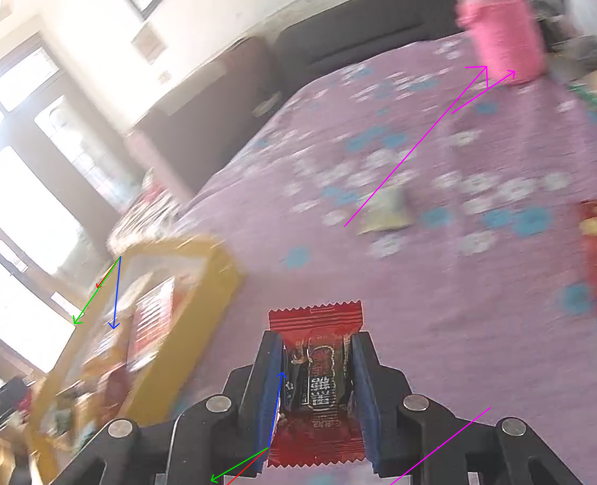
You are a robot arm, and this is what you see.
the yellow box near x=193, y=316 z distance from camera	0.268 m
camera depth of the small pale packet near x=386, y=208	0.269 m
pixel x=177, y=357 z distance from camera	0.252 m
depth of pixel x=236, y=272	0.311 m
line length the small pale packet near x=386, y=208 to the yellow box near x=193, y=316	0.187 m
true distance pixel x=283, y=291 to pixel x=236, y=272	0.063 m
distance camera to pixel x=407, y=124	0.319 m
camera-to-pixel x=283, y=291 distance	0.271 m
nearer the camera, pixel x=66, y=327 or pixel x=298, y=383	pixel x=298, y=383
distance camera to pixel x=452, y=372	0.152 m
